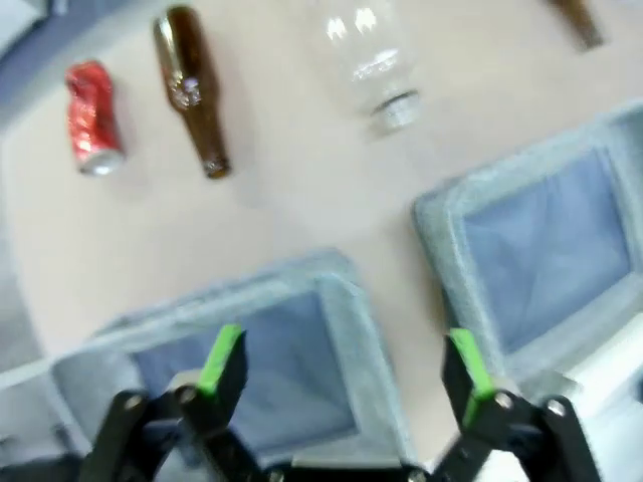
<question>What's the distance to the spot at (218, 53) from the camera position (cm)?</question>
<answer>About 34.9cm</answer>
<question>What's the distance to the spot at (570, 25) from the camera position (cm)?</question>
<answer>About 32.4cm</answer>
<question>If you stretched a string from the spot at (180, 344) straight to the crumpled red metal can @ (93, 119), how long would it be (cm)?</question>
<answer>About 25.0cm</answer>
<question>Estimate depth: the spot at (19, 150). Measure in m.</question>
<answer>About 0.366m</answer>
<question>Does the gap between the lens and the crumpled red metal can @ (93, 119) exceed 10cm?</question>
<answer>Yep</answer>
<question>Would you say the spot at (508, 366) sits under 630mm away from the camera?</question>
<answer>Yep</answer>
